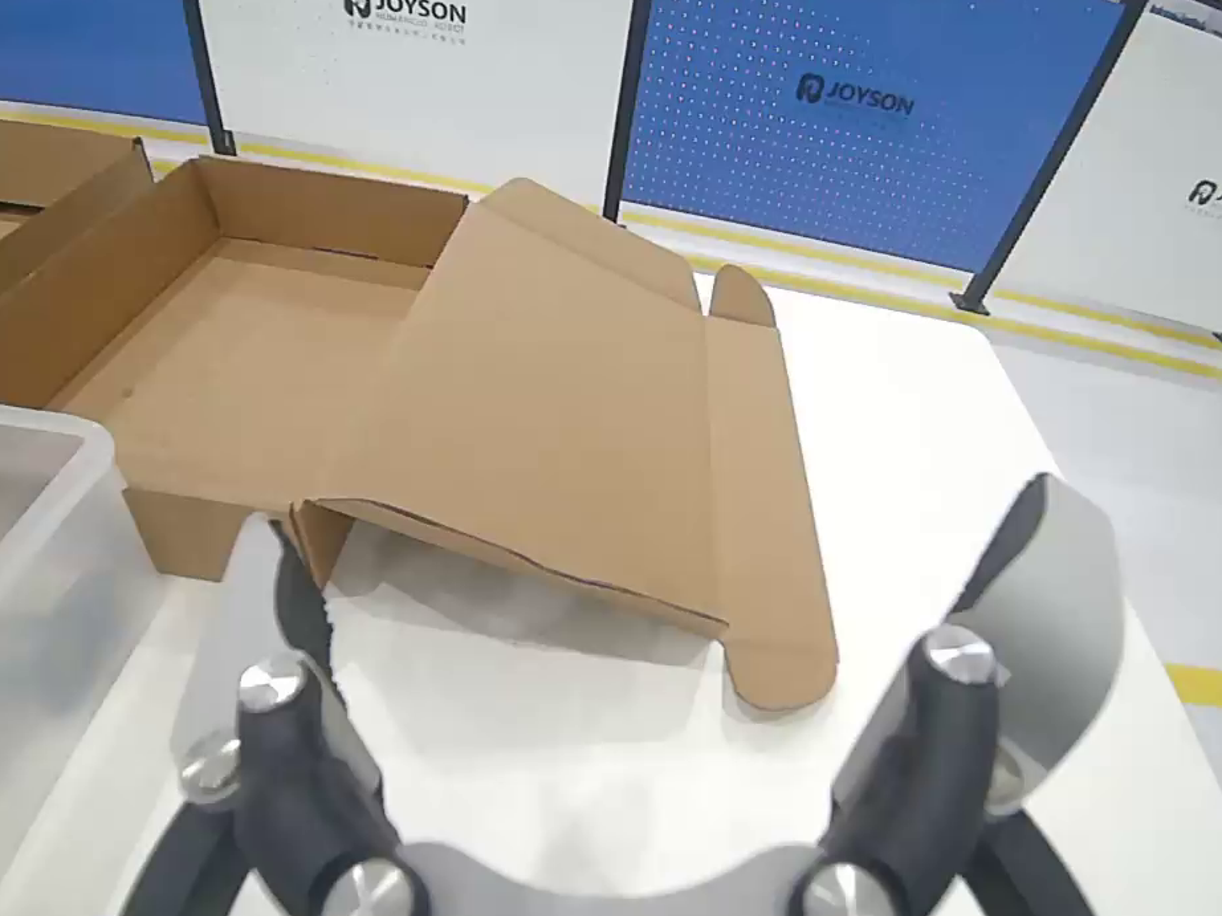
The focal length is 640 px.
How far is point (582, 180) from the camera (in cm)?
236.7
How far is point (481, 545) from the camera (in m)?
0.268
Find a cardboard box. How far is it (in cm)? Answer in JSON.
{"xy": [513, 382], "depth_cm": 36.1}
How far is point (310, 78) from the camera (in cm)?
218.8
